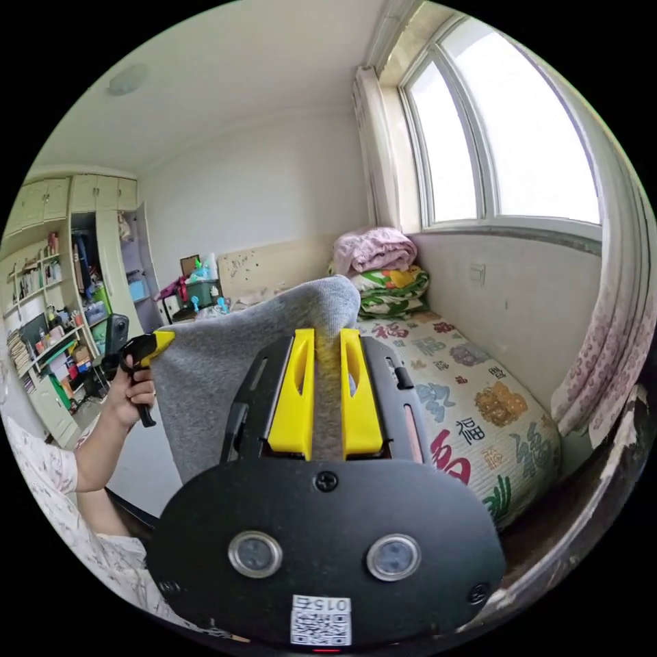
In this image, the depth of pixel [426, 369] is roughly 29.0 inches.
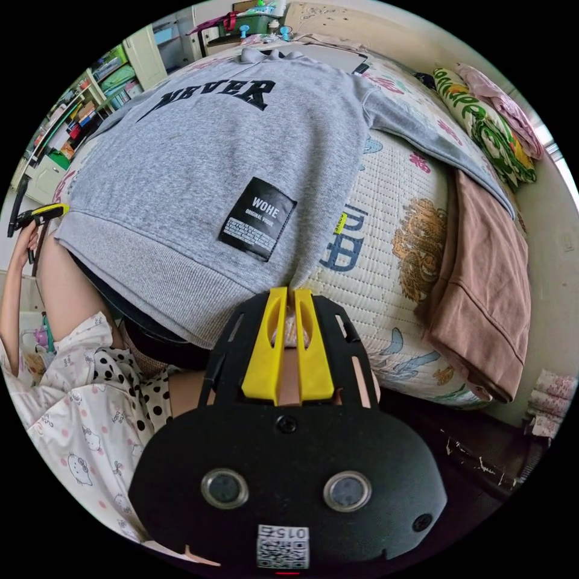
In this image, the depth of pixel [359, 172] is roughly 6.8 inches.
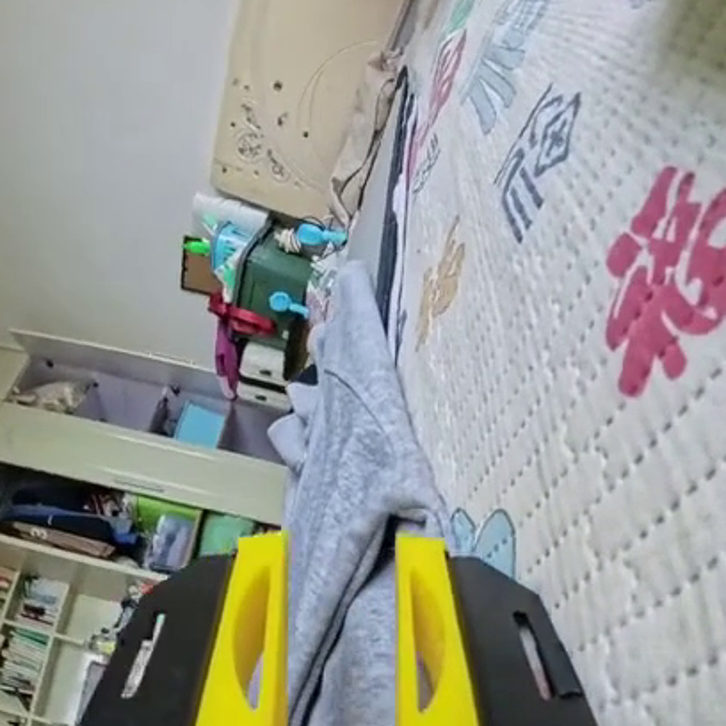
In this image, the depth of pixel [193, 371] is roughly 115.8 inches.
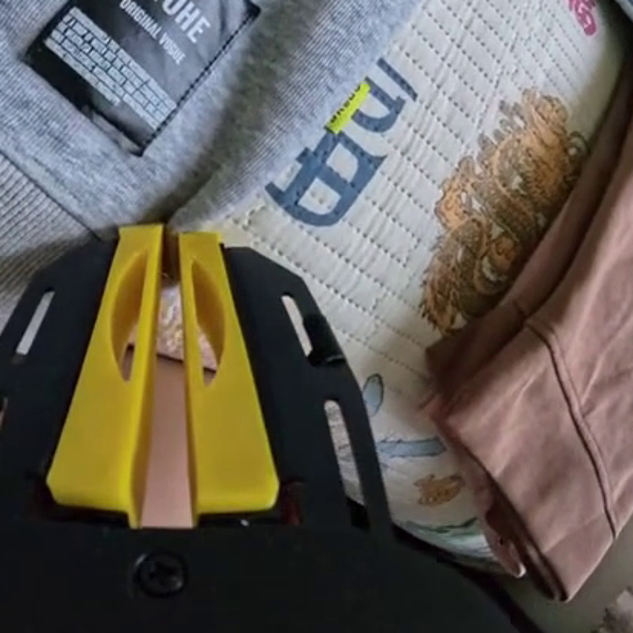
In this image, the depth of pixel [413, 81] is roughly 7.0 inches.
